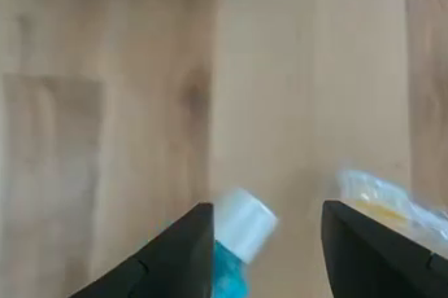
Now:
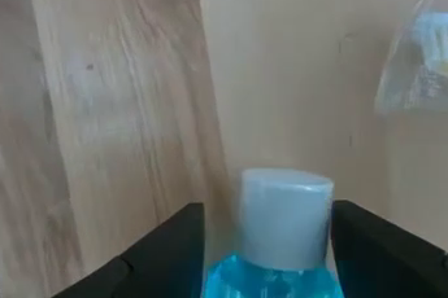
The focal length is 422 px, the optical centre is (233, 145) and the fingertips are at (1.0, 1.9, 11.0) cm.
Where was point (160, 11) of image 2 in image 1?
[184, 135]
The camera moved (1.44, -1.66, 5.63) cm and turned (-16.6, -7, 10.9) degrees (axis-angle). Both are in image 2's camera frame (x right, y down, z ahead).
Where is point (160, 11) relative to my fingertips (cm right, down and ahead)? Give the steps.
Same point in image 1: (184, 135)
Lens distortion: small
Without the rotation = (184, 135) rotated by (16.6, 7, -10.9) degrees = (222, 14)
Parallax in x = 222 − 160 = 62 px
Pixels from centre = 222 − 233 = -11 px
Depth = (focal length × move right − pixels from centre × move ahead) ÷ parallax = (422 × 1.44 − (-11) × 5.63) ÷ 62 = (607.68 − (-61.93)) ÷ 62 = 669.61 ÷ 62 = 10.8 cm
Right of the camera = (x − centre x) × depth ÷ focal length = (160 − 233) × 10.8 ÷ 422 = -1.9 cm
Down from the camera = (y − centre y) × depth ÷ focal length = (11 − 145) × 10.8 ÷ 422 = -3.4 cm
Offset = (right, down, depth) − fingertips = (-1.9, -3.4, 10.8) − (1.0, 1.9, 11.0) = (-2.9, -5.3, -0.2) cm
Between the fingers? no
